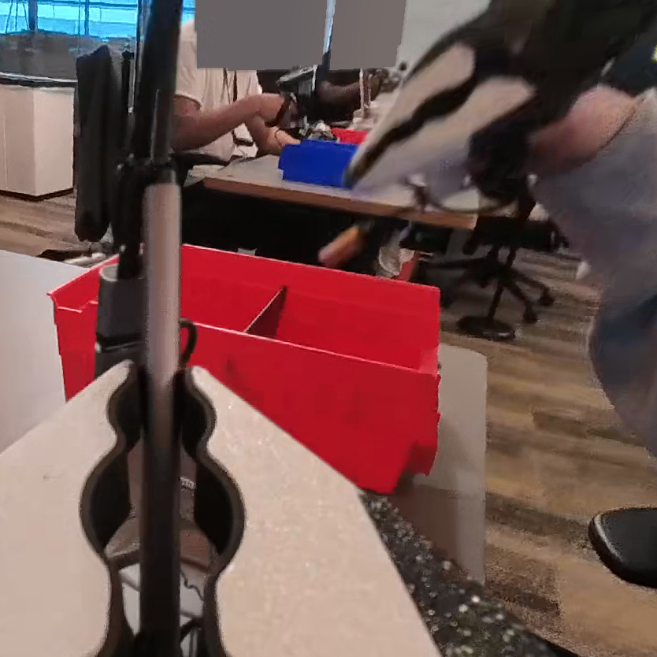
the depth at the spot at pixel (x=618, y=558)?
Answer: 47.0 cm
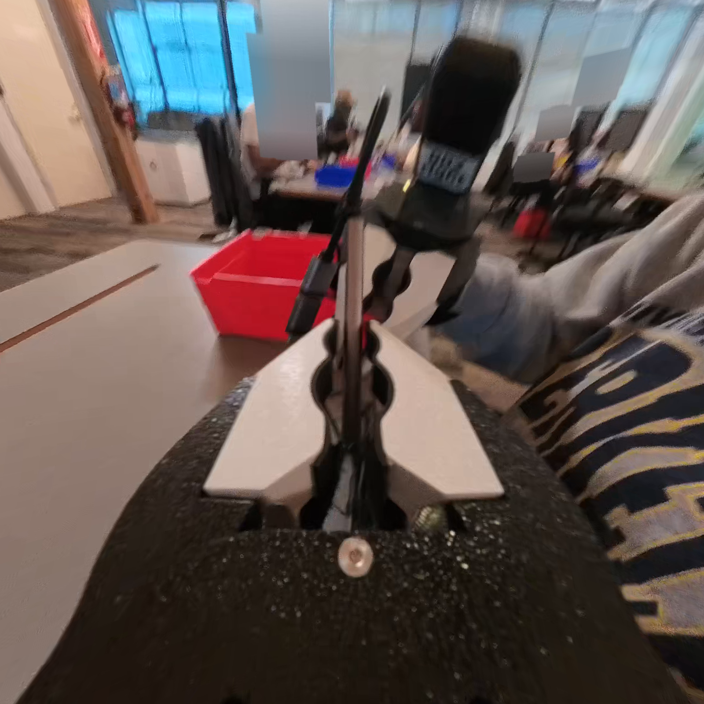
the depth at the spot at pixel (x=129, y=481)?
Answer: 26.6 cm
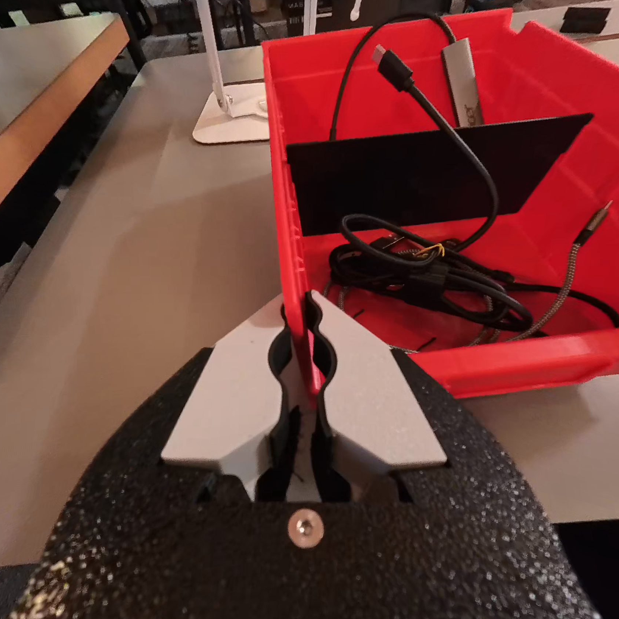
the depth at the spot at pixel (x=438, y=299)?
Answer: 19.2 cm
